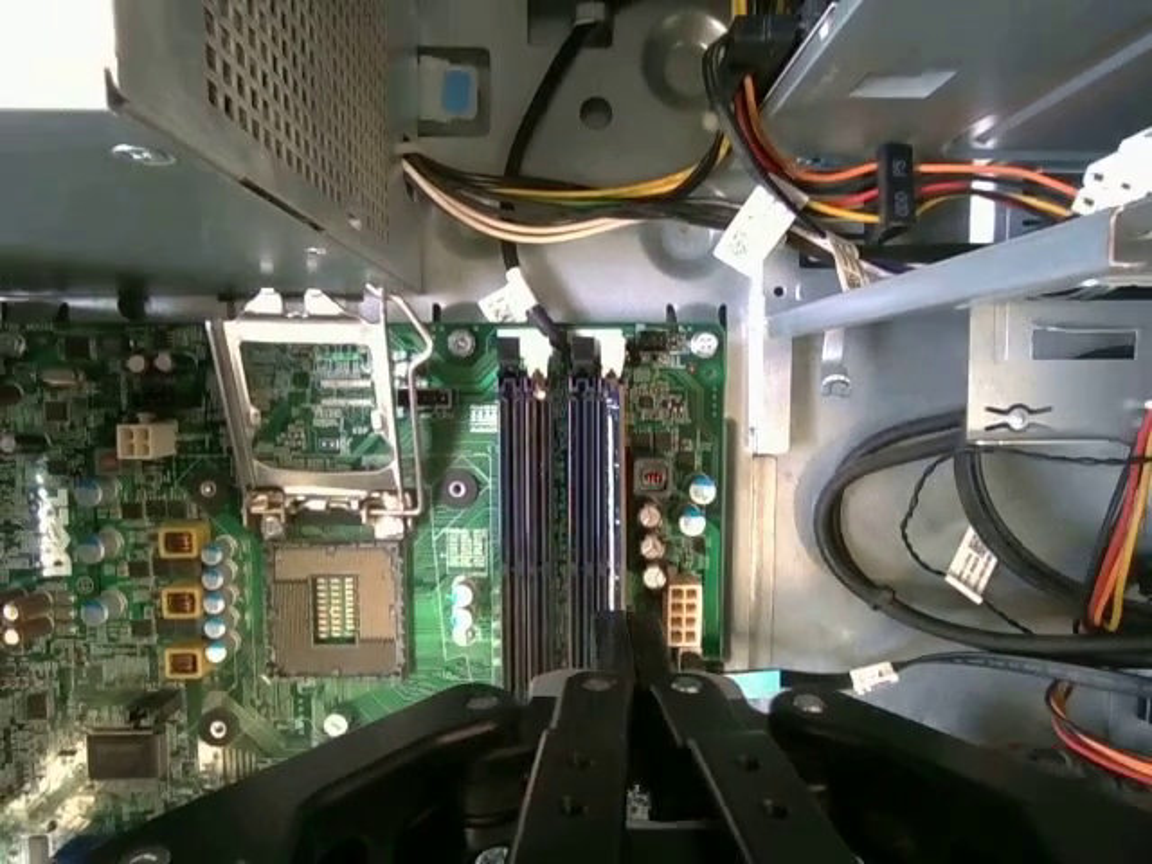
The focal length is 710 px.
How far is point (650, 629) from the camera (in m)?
0.154
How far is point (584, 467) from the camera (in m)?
0.209
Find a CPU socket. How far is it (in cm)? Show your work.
Pixel: (332, 611)
Edge pixels: (270, 611), (400, 611)
Apparent span = 400 - 270 = 130 px
Real span ≈ 3.9 cm
Distance = focal length · real span / apparent span = 710 · 3.9 / 130 = 21.3 cm
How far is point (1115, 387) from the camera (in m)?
0.174
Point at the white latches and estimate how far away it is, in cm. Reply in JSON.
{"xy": [540, 351], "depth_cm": 19.6}
